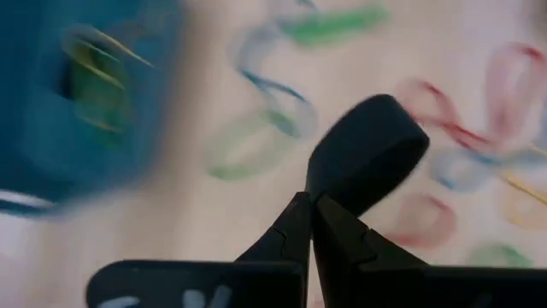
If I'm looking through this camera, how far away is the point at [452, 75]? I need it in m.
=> Close to 0.210 m.
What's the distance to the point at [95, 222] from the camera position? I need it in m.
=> I'd estimate 0.230 m.
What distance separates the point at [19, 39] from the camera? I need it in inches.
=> 8.8 in or so.
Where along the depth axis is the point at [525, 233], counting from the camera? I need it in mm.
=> Approximately 194 mm.
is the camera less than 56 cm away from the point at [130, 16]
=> Yes
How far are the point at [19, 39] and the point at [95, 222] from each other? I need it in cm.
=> ~16.1 cm
